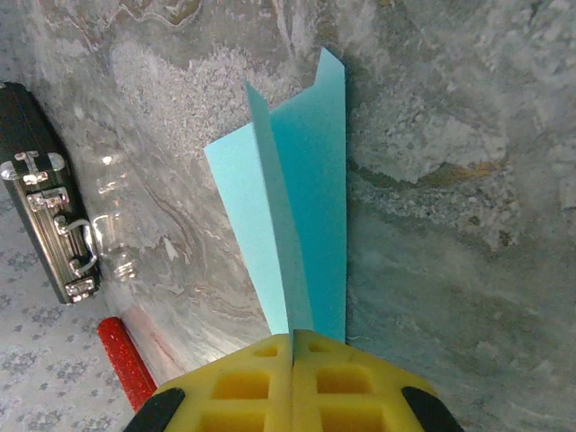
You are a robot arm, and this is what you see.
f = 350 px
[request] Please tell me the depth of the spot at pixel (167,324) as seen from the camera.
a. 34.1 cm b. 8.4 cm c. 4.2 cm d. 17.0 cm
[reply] a.
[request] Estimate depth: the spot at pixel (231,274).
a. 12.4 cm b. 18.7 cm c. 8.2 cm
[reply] b.
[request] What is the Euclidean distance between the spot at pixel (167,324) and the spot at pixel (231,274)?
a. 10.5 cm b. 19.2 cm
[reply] b.
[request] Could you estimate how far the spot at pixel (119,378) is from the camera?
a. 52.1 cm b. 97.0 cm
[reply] a.
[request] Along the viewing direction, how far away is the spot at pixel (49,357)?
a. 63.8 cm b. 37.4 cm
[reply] a.
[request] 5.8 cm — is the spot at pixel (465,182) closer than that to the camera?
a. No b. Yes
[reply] a.
